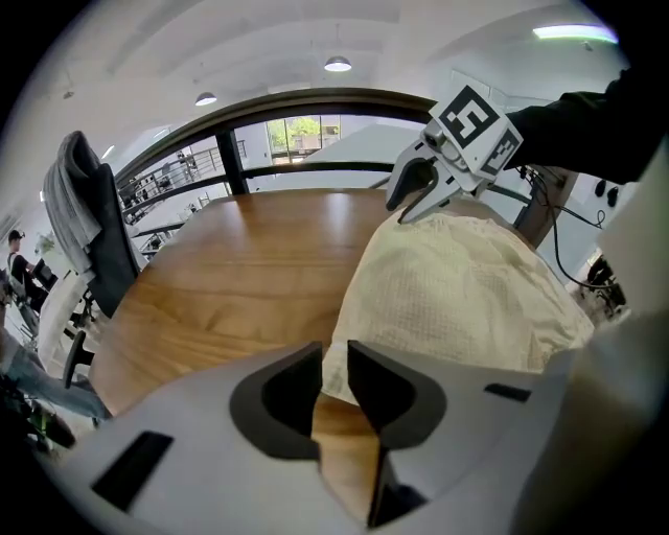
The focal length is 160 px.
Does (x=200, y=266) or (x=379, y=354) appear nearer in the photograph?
(x=379, y=354)

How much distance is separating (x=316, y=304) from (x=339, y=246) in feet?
0.365

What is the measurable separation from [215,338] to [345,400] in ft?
0.501

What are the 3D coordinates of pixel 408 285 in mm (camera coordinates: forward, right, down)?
(186, 91, 24)

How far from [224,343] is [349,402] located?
0.466ft

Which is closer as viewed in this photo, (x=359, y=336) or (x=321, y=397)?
(x=321, y=397)

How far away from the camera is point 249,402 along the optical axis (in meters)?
0.040

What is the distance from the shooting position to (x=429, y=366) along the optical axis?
0.199 feet

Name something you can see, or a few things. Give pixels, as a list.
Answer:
- pants (460, 294)

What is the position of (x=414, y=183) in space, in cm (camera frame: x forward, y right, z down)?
(20.8, 12.0, -12.7)

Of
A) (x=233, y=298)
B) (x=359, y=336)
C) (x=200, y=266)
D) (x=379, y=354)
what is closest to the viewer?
(x=379, y=354)

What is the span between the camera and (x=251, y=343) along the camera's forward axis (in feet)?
0.477

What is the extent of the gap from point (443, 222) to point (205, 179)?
81.6 centimetres

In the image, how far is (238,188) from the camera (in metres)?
0.499

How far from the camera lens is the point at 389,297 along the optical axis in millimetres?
178

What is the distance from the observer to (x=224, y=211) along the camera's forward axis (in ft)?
1.209

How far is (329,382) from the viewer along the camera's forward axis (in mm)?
121

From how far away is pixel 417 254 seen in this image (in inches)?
8.68
